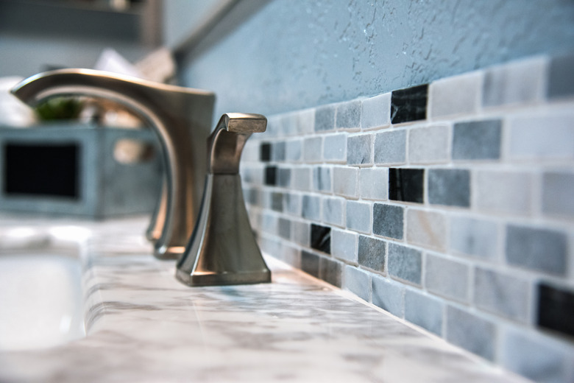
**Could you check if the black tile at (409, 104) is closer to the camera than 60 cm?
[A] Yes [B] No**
A

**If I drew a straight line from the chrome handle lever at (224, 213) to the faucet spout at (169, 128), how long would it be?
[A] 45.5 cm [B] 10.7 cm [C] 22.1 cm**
B

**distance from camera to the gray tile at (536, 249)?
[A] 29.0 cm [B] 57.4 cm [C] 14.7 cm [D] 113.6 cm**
A

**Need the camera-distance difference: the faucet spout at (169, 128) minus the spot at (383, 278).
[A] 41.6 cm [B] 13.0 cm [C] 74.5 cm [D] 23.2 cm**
B

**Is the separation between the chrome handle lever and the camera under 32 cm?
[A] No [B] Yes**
A

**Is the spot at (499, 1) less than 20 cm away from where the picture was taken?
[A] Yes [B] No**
B

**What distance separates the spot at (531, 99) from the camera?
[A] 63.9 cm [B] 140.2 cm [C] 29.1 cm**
C

